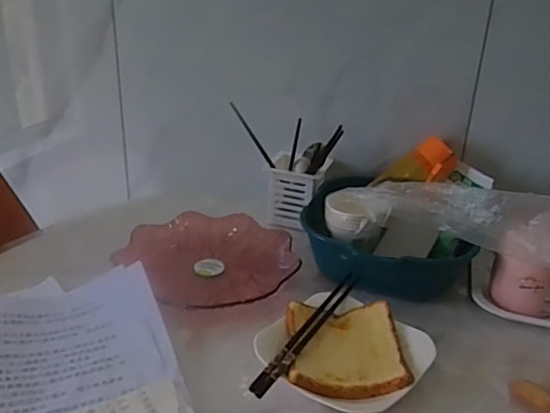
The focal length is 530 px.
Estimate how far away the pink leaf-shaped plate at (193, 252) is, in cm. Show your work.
Edge pixels: (111, 259), (301, 260)
Physical size ≈ 25.6 cm
Apparent size = √((301 − 111)² + (260 − 259)²) = 190 px
Depth = focal length × physical size / apparent size = 530 × 25.6 / 190 = 71.4 cm
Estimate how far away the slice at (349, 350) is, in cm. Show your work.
Edge pixels: (287, 374), (412, 374)
Physical size ≈ 13.1 cm
Apparent size = 412 − 287 = 125 px
Depth = focal length × physical size / apparent size = 530 × 13.1 / 125 = 55.5 cm
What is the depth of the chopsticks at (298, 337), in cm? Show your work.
Edge pixels: (356, 276), (254, 395)
Physical size ≈ 16.7 cm
Apparent size = √((356 − 254)² + (395 − 276)²) = 157 px
Depth = focal length × physical size / apparent size = 530 × 16.7 / 157 = 56.4 cm
